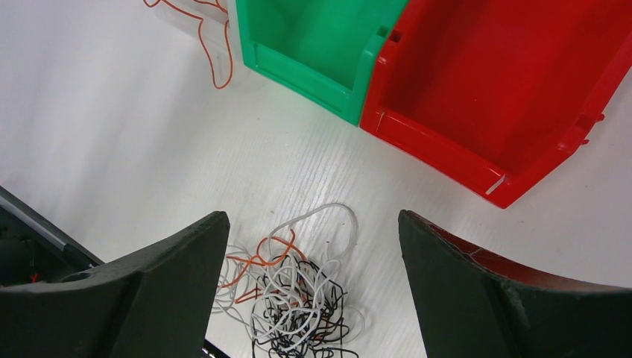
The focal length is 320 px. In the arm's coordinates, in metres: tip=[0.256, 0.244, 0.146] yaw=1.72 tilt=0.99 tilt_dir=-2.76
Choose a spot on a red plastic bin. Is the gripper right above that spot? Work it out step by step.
Red plastic bin: at (498, 72)
Where the gripper would land: (363, 209)
Offset right in the image ≈ 0.107 m
Offset up in the image ≈ 0.106 m
Image right, in the arm's axes = (cos(yaw), sin(yaw)) = (cos(1.72), sin(1.72)) = (-0.149, 0.989)
Image up, in the arm's axes = (-sin(yaw), cos(yaw)) = (-0.989, -0.149)
Move = offset right × image right + offset up × image up = 0.107 × (-0.149, 0.989) + 0.106 × (-0.989, -0.149) = (-0.121, 0.090) m
Target = tip + move = (0.256, 0.244) + (-0.121, 0.090) = (0.135, 0.334) m
Length of the move = √((-0.121)² + 0.090²) = 0.151 m
Lined up (within 0.02 m)? 0.151 ≥ 0.02, so no
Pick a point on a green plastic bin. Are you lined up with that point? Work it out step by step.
Green plastic bin: at (312, 40)
Where the gripper would land: (363, 209)
Offset right in the image ≈ -0.046 m
Offset up in the image ≈ 0.154 m
Image right, in the arm's axes = (cos(yaw), sin(yaw)) = (cos(1.72), sin(1.72)) = (-0.149, 0.989)
Image up, in the arm's axes = (-sin(yaw), cos(yaw)) = (-0.989, -0.149)
Move = offset right × image right + offset up × image up = -0.046 × (-0.149, 0.989) + 0.154 × (-0.989, -0.149) = (-0.145, -0.068) m
Target = tip + move = (0.256, 0.244) + (-0.145, -0.068) = (0.111, 0.176) m
Length of the move = √((-0.145)² + (-0.068)²) = 0.160 m
Lined up (within 0.02 m)? 0.160 ≥ 0.02, so no
